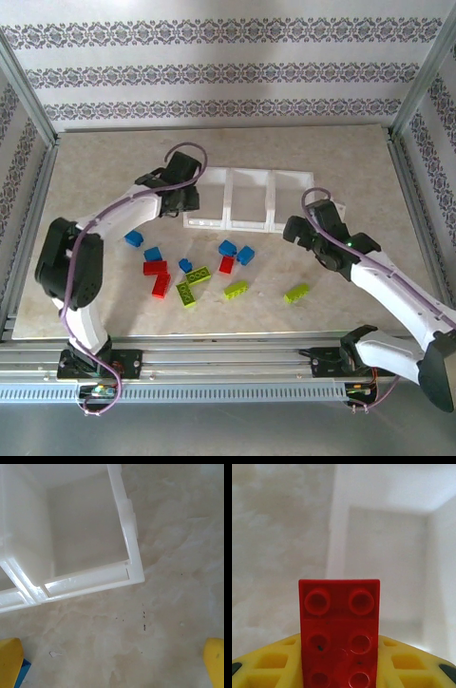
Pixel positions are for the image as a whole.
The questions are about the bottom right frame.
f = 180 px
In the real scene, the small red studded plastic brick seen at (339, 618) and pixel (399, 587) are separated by 14 centimetres, point to point.
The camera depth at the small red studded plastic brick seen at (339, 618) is 7 centimetres.
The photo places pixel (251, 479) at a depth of 19 centimetres.
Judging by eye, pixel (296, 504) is 20 centimetres from the camera.
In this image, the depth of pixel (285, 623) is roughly 18 centimetres.
